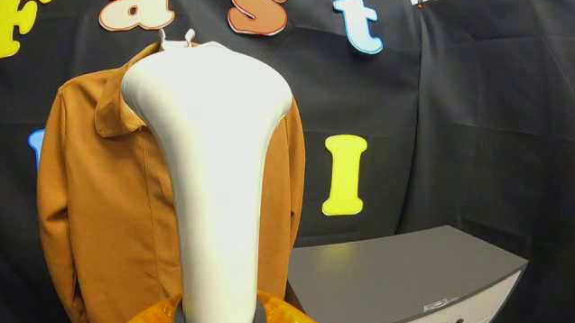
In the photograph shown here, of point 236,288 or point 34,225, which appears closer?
point 236,288

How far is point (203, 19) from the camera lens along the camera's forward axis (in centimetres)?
79.4

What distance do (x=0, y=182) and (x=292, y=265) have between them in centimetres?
85.0

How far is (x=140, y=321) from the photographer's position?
0.091 m

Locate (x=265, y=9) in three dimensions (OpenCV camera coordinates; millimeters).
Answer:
(-44, -578, 862)

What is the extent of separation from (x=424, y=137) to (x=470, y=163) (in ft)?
0.762

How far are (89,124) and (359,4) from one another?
3.574 feet

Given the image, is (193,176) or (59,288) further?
(59,288)

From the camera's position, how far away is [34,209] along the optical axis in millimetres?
606

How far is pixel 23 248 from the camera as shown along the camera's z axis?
0.587m

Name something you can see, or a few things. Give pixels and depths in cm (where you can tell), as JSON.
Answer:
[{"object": "white garment steamer", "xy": [216, 192], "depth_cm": 10.7}, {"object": "brown jacket", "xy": [98, 210], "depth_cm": 36.6}, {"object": "grey cabinet", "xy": [405, 273], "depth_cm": 49.3}, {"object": "hanger", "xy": [178, 40]}]

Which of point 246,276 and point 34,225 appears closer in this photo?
point 246,276

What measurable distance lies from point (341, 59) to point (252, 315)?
1.021m

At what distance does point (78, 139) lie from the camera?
0.357 m

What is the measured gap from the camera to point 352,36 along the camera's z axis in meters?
0.978

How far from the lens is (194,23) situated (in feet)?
2.553

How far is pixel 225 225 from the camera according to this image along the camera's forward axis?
106mm

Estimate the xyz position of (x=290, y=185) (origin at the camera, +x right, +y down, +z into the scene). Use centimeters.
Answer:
(0.5, 4.3, 47.1)
